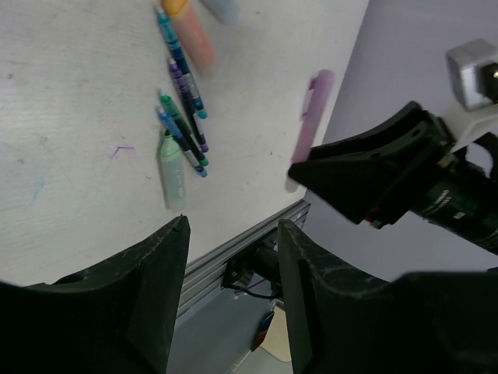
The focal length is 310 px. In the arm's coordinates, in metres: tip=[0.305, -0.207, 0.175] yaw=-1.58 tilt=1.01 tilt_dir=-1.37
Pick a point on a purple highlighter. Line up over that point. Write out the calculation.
Purple highlighter: pixel (308, 125)
Going straight down, the gripper lands at: (51, 136)
Gap right in the image ≈ 0.143 m
Gap up in the image ≈ -0.018 m (as if seen from straight overhead; perspective puts the point's pixel above the landing spot)
Image right, in the arm's axes = (cos(yaw), sin(yaw)) = (cos(-1.58), sin(-1.58)) = (-0.009, -1.000)
Image up, in the arm's axes = (-sin(yaw), cos(yaw)) = (1.000, -0.009)
Move = gap right · image right + gap up · image up = 0.143 · (-0.009, -1.000) + (-0.018) · (1.000, -0.009) = (-0.019, -0.143) m
Target = tip + move = (0.305, -0.207) + (-0.019, -0.143) = (0.286, -0.350) m
Length of the move = √((-0.019)² + (-0.143)²) = 0.144 m
Lined up before moving (within 0.02 m)? 0.144 ≥ 0.02, so no
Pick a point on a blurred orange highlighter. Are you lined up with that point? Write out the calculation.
Blurred orange highlighter: pixel (194, 37)
Going straight down, the gripper lands at: (51, 136)
Gap right in the image ≈ 0.139 m
Gap up in the image ≈ 0.037 m
Image right, in the arm's axes = (cos(yaw), sin(yaw)) = (cos(-1.58), sin(-1.58)) = (-0.009, -1.000)
Image up, in the arm's axes = (-sin(yaw), cos(yaw)) = (1.000, -0.009)
Move = gap right · image right + gap up · image up = 0.139 · (-0.009, -1.000) + 0.037 · (1.000, -0.009) = (0.036, -0.139) m
Target = tip + move = (0.305, -0.207) + (0.036, -0.139) = (0.341, -0.346) m
Length of the move = √(0.036² + (-0.139)²) = 0.144 m
Lined up (within 0.02 m)? 0.144 ≥ 0.02, so no
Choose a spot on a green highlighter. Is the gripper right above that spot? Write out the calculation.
Green highlighter: pixel (172, 172)
Going straight down, the gripper lands at: (51, 136)
Gap right in the image ≈ 0.091 m
Gap up in the image ≈ -0.084 m
Image right, in the arm's axes = (cos(yaw), sin(yaw)) = (cos(-1.58), sin(-1.58)) = (-0.009, -1.000)
Image up, in the arm's axes = (-sin(yaw), cos(yaw)) = (1.000, -0.009)
Move = gap right · image right + gap up · image up = 0.091 · (-0.009, -1.000) + (-0.084) · (1.000, -0.009) = (-0.085, -0.090) m
Target = tip + move = (0.305, -0.207) + (-0.085, -0.090) = (0.220, -0.297) m
Length of the move = √((-0.085)² + (-0.090)²) = 0.124 m
Lined up (within 0.02 m)? 0.124 ≥ 0.02, so no
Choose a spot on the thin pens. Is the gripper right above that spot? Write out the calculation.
Thin pens: pixel (188, 107)
Going straight down, the gripper lands at: (51, 136)
Gap right in the image ≈ 0.129 m
Gap up in the image ≈ -0.028 m (as if seen from straight overhead; perspective puts the point's pixel above the landing spot)
Image right, in the arm's axes = (cos(yaw), sin(yaw)) = (cos(-1.58), sin(-1.58)) = (-0.009, -1.000)
Image up, in the arm's axes = (-sin(yaw), cos(yaw)) = (1.000, -0.009)
Move = gap right · image right + gap up · image up = 0.129 · (-0.009, -1.000) + (-0.028) · (1.000, -0.009) = (-0.029, -0.129) m
Target = tip + move = (0.305, -0.207) + (-0.029, -0.129) = (0.276, -0.336) m
Length of the move = √((-0.029)² + (-0.129)²) = 0.132 m
Lined up (within 0.02 m)? 0.132 ≥ 0.02, so no
